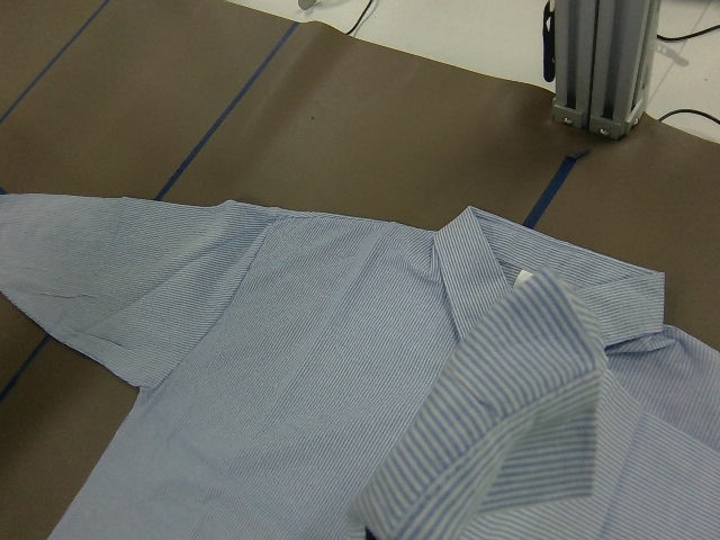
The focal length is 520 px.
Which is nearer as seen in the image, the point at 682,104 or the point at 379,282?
the point at 379,282

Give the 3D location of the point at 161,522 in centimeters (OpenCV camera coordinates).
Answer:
(-17.4, 22.2, 45.3)

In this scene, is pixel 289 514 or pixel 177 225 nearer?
pixel 289 514

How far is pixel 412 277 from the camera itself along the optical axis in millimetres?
467

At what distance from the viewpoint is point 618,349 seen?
1.255ft

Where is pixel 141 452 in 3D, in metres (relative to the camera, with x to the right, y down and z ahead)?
(-0.207, 0.173, 0.487)

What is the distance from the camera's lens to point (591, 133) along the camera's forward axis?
1.529ft

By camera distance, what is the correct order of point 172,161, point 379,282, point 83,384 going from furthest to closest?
point 172,161, point 83,384, point 379,282

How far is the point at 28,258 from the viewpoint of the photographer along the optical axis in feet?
2.126

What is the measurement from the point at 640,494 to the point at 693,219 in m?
0.213

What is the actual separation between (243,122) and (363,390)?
14.37 inches

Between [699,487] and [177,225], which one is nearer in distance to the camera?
[699,487]

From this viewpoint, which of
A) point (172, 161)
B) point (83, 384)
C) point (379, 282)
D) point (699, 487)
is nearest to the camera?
point (699, 487)

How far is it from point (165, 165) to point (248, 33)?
214 mm

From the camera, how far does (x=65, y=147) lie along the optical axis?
72.2 centimetres

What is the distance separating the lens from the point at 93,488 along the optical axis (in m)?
0.489

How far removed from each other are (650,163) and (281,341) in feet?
1.174

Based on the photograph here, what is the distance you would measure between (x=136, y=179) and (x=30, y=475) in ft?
1.135

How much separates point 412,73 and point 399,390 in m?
0.344

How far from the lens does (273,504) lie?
0.426 meters

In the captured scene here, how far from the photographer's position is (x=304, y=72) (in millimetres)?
624

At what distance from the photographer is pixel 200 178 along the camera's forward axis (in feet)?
2.000

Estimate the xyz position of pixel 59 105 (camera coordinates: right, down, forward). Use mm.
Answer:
(-449, -243, 770)
